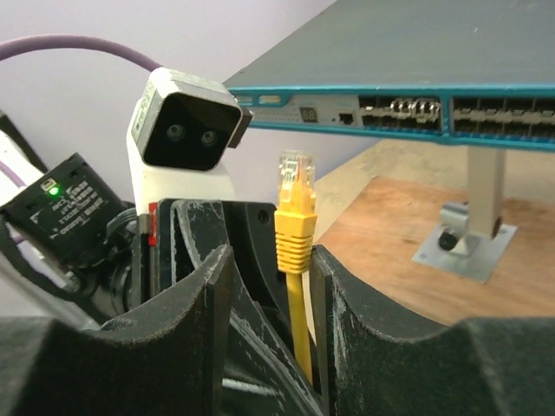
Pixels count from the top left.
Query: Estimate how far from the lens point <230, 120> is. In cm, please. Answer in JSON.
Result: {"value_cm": 18.5}
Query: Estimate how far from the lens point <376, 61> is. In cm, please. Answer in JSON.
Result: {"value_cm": 29.4}
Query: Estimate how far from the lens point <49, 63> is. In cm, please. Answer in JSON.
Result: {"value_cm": 57.2}
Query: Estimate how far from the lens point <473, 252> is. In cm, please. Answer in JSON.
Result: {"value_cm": 48.7}
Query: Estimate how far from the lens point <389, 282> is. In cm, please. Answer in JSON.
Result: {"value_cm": 51.6}
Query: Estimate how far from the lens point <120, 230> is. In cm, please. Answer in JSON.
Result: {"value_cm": 23.0}
